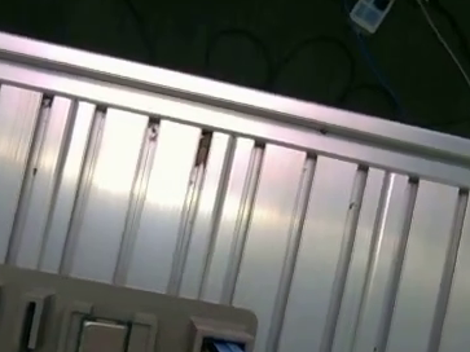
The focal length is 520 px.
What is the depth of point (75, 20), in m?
1.196
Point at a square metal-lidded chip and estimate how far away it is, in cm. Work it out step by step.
Position in the image: (101, 351)
Edges: (79, 342), (125, 349)
Size in pixels = √((125 - 79)² + (349 - 342)²) = 47 px
Physical size ≈ 3.2 cm
Distance from the camera = focal length × physical size / size in pixels = 520 × 3.2 / 47 = 35.4 cm
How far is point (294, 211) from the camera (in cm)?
38.2
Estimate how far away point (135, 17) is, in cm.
120.1
